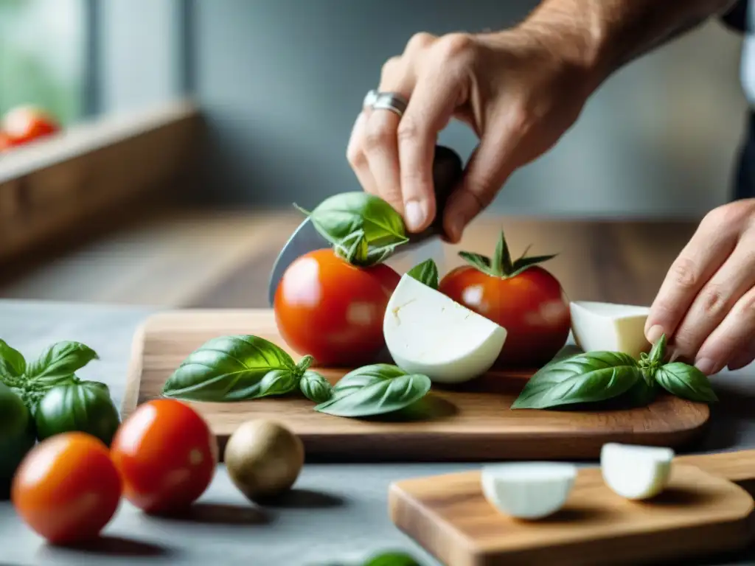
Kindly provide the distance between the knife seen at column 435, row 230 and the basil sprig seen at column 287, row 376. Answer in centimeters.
Somewhere around 18.9 centimeters.
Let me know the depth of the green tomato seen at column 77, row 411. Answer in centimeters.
The camera is 70.0 centimeters from the green tomato seen at column 77, row 411.
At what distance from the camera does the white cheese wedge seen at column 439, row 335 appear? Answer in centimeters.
Somewhere near 80.8 centimeters.
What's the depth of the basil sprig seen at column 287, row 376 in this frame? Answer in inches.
The depth is 30.8 inches.
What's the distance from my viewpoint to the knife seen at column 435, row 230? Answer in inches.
Maybe 37.0 inches.
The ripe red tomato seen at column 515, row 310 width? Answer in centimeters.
6.9 centimeters
